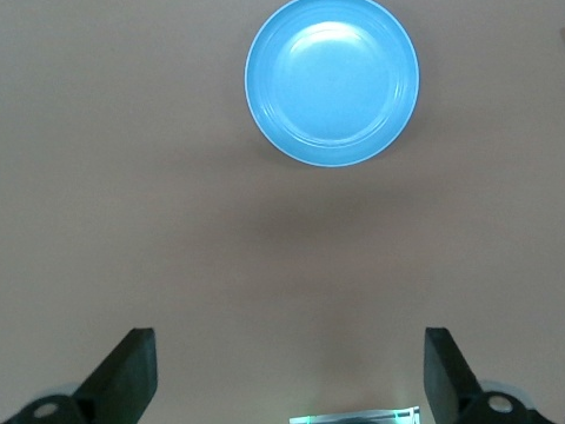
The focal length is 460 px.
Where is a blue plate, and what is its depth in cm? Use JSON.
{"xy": [331, 65], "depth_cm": 53.0}
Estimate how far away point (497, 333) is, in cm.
63.6
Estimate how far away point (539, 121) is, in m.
0.555
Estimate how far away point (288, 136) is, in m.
0.544
